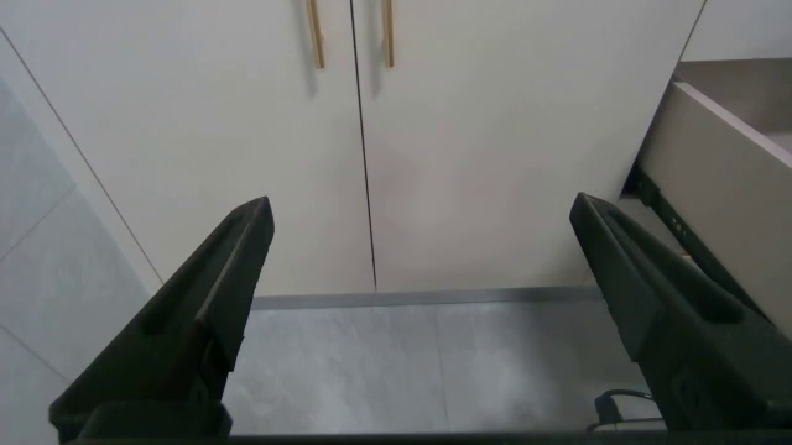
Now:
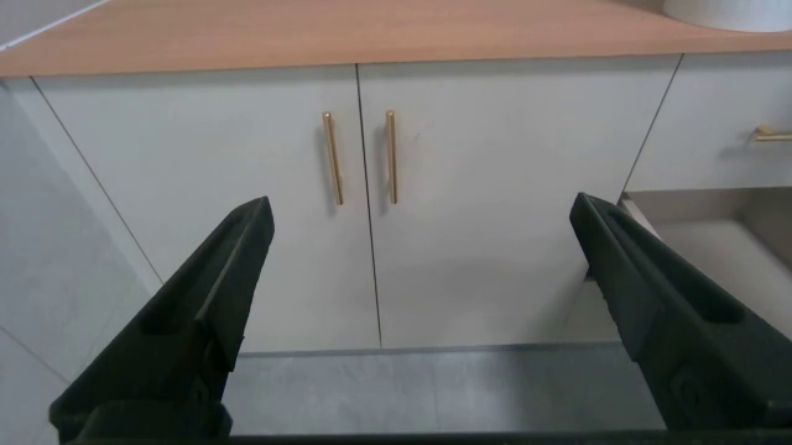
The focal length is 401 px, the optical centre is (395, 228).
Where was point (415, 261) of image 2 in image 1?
[415, 167]
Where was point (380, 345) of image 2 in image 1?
[375, 288]
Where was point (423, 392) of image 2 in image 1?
[425, 346]
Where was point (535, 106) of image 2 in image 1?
out of view
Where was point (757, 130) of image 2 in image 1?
out of view
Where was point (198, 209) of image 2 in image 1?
[146, 83]
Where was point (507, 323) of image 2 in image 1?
[524, 259]
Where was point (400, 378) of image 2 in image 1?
[398, 332]
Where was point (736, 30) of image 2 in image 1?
out of view
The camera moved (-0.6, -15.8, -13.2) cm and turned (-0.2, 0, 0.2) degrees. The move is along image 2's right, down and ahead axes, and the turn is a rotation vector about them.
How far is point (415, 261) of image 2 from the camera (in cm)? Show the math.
In image 1: (415, 167)
Lens distortion: small
Corrected for the turn = (415, 167) rotated by (0.2, 0, -0.2) degrees = (415, 165)
Parallax in y = 165 - 261 = -96 px
Pixels from centre = 165 - 228 = -63 px
Depth = (focal length * move down - pixels from centre * move ahead) / parallax = (401 * (-15.8) - (-63) * (-13.2)) / (-96) = (-6335.8 - 831.6) / (-96) = -7167.4 / (-96) = 74.7 cm
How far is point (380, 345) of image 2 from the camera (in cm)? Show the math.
In image 1: (375, 288)
Lens distortion: small
Corrected for the turn = (375, 288) rotated by (0.2, 0, -0.2) degrees = (375, 287)
Parallax in y = 287 - 345 = -58 px
Pixels from centre = 287 - 228 = 59 px
Depth = (focal length * move down - pixels from centre * move ahead) / parallax = (401 * (-15.8) - 59 * (-13.2)) / (-58) = (-6335.8 - (-778.8)) / (-58) = -5557 / (-58) = 95.8 cm
